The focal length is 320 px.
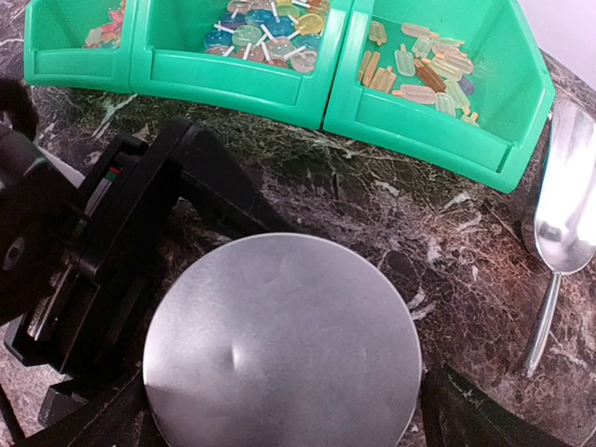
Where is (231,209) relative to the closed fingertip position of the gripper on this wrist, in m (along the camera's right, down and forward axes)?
(-0.021, -0.057, 0.020)

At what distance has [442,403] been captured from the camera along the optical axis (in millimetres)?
80

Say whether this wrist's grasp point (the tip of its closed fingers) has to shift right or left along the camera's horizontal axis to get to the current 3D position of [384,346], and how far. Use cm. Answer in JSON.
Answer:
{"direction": "right", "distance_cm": 2.7}

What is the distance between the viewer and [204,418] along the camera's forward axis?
0.254 feet

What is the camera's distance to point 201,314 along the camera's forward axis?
88 mm

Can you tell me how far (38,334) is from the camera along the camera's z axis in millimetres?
91

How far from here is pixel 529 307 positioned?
0.527ft

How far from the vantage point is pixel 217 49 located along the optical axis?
209 millimetres

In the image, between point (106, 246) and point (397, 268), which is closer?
point (106, 246)

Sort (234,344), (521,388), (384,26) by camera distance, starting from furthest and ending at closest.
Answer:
(384,26), (521,388), (234,344)

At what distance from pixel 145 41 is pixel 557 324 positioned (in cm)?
31.9

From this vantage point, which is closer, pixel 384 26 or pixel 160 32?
pixel 160 32

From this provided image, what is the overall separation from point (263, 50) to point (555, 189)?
0.218 m

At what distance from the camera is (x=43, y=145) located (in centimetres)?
19.2

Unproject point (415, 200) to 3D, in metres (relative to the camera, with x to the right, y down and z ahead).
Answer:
(0.077, -0.014, 0.183)

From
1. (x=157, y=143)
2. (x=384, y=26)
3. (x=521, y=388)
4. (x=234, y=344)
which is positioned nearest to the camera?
(x=234, y=344)

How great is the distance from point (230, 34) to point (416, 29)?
0.164 meters

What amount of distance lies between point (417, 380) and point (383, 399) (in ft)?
0.039

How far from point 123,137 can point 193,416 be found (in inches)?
3.98

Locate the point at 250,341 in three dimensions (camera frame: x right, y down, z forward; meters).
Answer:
(-0.011, 0.033, 0.085)

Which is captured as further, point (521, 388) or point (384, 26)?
point (384, 26)

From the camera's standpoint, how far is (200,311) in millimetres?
88

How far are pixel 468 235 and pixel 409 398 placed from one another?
5.13 inches

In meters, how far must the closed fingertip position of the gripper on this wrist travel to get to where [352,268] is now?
0.043

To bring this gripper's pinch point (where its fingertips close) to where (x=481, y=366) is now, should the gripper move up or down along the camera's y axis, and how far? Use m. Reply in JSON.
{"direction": "down", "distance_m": 0.030}

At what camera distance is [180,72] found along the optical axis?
6.40 inches

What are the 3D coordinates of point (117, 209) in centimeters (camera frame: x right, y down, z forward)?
(-5.9, -0.5, 9.9)
